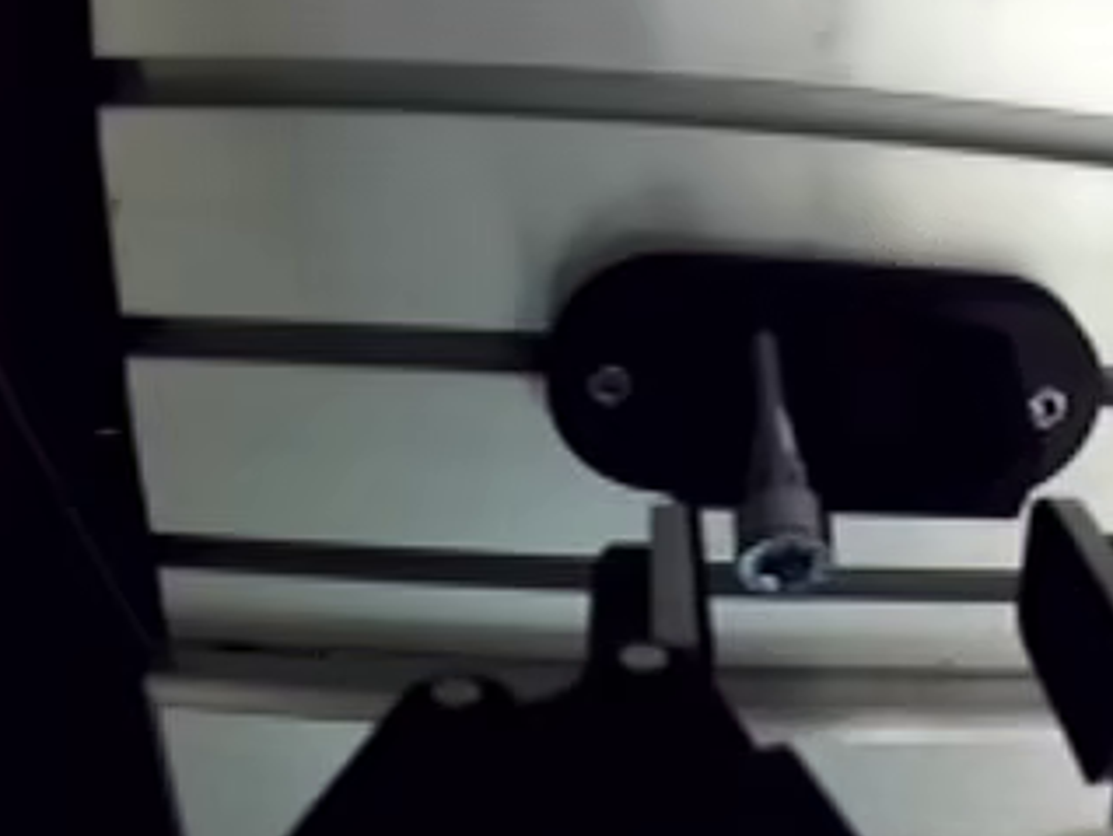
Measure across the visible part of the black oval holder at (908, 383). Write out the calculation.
Real size ≈ 10.5 cm
Edges: (543, 369), (1102, 400)
Size in the image = √((1102 − 543)² + (400 − 369)²) = 560 px
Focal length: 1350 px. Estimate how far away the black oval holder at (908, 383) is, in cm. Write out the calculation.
Distance from the camera = focal length × real size ÷ size in the image = 1350 × 10.5 ÷ 560 = 25.3 cm
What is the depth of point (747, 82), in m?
0.221
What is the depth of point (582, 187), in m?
0.231
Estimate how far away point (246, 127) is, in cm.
22.3
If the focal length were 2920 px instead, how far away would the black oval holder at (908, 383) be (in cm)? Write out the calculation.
Distance from the camera = focal length × real size ÷ size in the image = 2920 × 10.5 ÷ 560 = 54.8 cm
